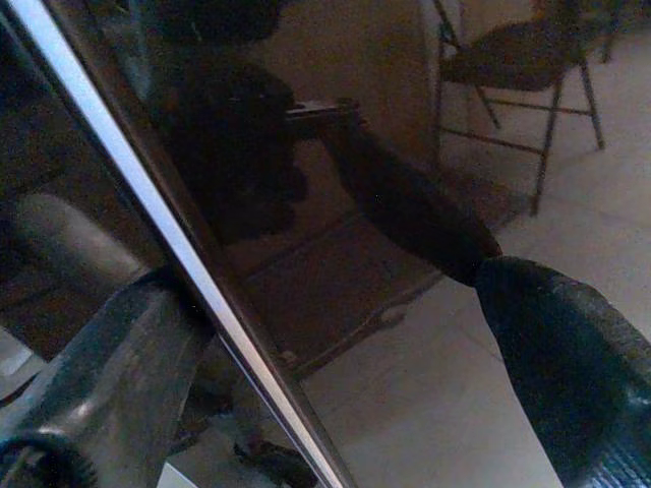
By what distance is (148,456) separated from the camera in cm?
6.5

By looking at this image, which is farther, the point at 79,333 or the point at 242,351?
the point at 242,351

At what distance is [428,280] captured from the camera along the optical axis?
114mm

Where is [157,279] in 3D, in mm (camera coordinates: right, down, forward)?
(-32, 7, 76)

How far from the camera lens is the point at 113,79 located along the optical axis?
0.061 meters

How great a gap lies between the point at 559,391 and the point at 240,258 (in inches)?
2.43

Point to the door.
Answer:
(336,203)

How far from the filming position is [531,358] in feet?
0.254

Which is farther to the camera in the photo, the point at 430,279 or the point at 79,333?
the point at 430,279

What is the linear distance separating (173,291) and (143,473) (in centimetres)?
3.0

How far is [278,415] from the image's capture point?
0.112m

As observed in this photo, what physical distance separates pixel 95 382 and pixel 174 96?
4.5 centimetres

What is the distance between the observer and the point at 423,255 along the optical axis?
0.361 feet

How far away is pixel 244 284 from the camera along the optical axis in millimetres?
83

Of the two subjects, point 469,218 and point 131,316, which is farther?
point 469,218

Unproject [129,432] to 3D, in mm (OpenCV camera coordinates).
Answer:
(-29, 29, 61)

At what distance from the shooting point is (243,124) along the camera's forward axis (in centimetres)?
7.2
